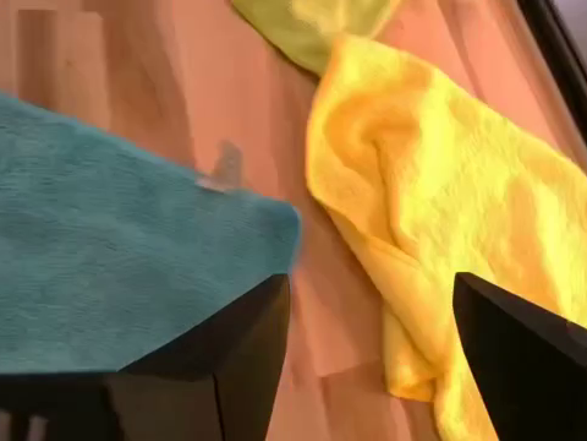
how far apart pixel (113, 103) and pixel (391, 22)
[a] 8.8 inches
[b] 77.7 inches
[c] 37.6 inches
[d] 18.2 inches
a
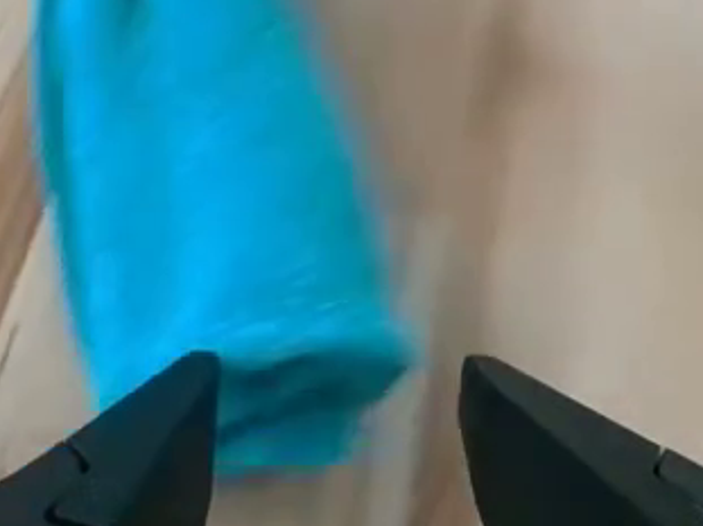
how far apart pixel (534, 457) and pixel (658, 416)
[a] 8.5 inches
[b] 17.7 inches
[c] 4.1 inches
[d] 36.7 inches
c
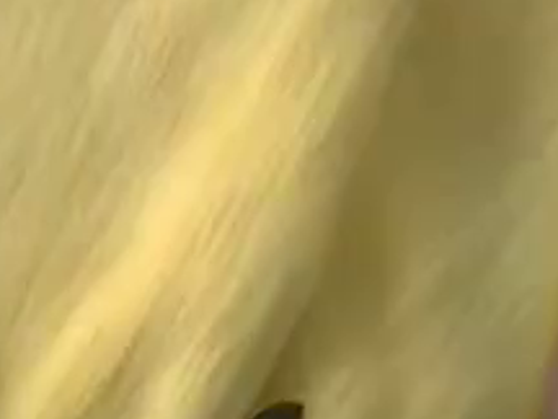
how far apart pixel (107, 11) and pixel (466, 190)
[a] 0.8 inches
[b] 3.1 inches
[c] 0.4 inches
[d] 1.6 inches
b
